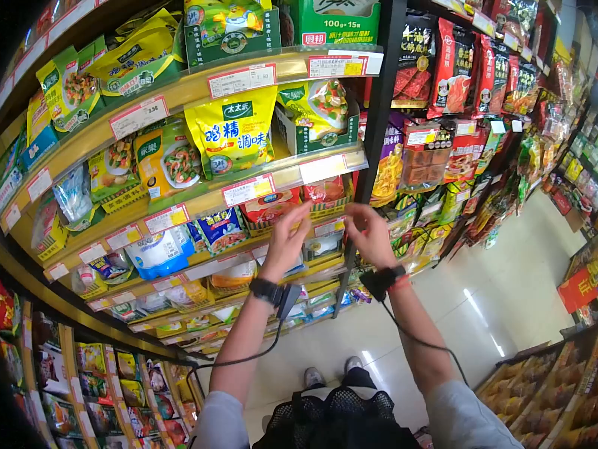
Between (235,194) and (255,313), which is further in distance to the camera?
(235,194)

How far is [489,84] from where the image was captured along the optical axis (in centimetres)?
33.1

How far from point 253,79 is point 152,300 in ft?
2.233

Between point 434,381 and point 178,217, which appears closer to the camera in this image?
point 434,381

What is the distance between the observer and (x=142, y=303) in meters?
0.601

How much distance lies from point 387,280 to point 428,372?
18.9 cm

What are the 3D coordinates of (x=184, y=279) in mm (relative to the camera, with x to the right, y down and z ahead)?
(-294, 138, 523)

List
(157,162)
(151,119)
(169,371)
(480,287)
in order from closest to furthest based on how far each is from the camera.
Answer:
(151,119)
(157,162)
(169,371)
(480,287)

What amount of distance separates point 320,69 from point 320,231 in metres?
0.391

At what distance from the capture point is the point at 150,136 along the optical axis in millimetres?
332

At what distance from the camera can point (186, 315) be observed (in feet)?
2.155

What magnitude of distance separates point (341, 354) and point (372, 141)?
4.111 ft

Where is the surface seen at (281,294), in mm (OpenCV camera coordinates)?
(-32, 121, 387)

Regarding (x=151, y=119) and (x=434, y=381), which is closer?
(x=151, y=119)

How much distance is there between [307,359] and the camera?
1.184 meters

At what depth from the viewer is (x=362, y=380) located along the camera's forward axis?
73.1 cm

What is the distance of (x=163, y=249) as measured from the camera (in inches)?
18.10

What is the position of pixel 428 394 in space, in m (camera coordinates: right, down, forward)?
(0.203, 0.280, 0.257)

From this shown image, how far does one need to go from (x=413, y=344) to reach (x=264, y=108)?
45.1 cm

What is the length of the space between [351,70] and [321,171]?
194 millimetres

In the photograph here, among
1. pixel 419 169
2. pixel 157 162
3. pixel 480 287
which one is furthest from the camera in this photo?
pixel 480 287

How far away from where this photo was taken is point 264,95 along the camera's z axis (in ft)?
0.947

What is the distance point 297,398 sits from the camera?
406 mm
